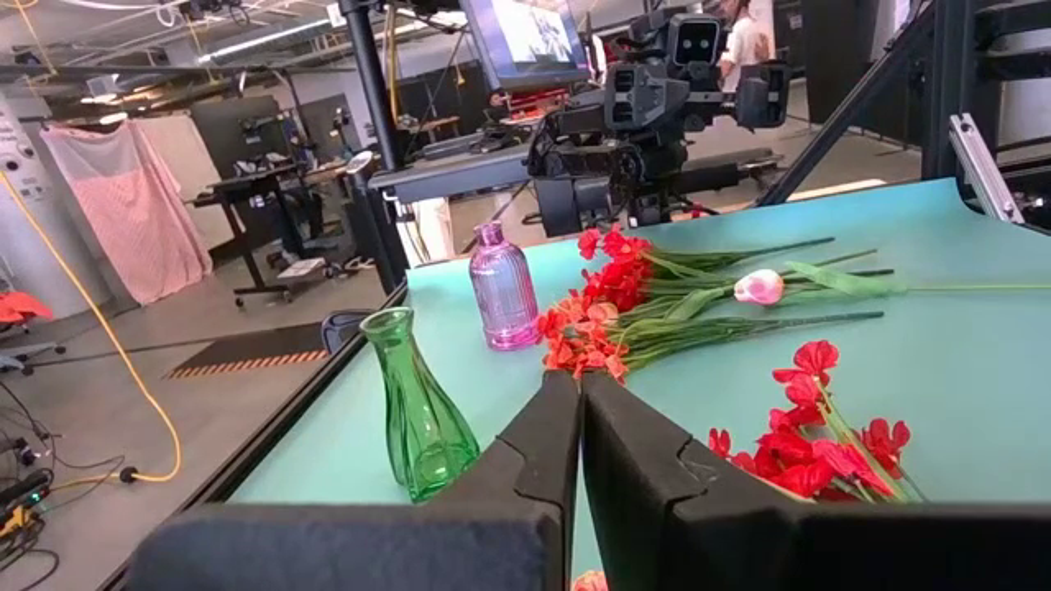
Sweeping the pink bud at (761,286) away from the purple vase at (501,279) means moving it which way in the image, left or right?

right

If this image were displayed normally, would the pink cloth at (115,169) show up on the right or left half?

left

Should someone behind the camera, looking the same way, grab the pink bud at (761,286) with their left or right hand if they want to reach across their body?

left

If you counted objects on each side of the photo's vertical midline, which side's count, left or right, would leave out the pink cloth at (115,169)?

right

